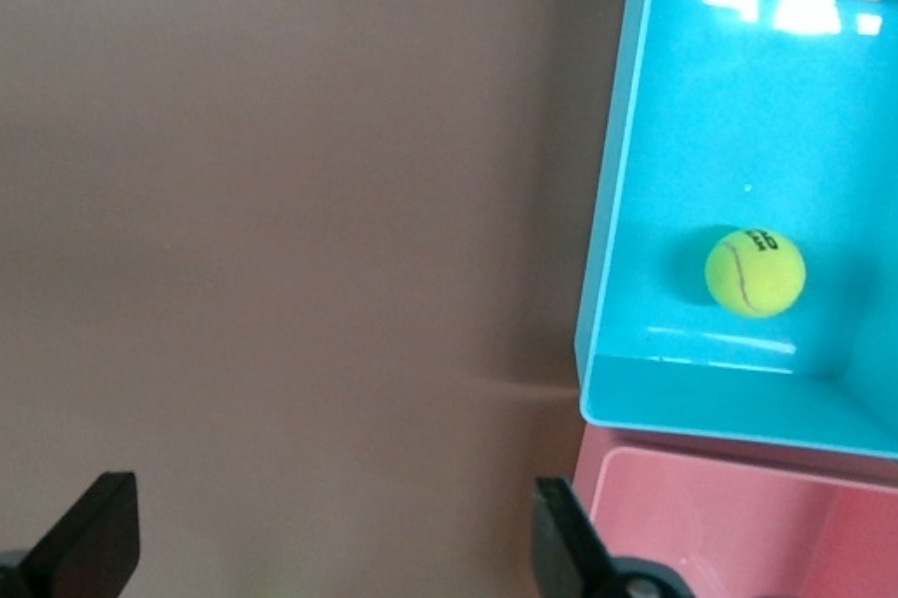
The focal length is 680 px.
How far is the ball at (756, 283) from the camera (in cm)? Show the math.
Actual size ≈ 6.3 cm
Edge pixels: (756, 230), (756, 317)
Apparent size = 317 − 230 = 87 px
Distance from the camera = focal length × actual size ÷ apparent size = 680 × 6.3 ÷ 87 = 49.2 cm
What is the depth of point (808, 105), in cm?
49.3
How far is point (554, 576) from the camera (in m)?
0.127
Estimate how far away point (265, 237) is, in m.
0.568
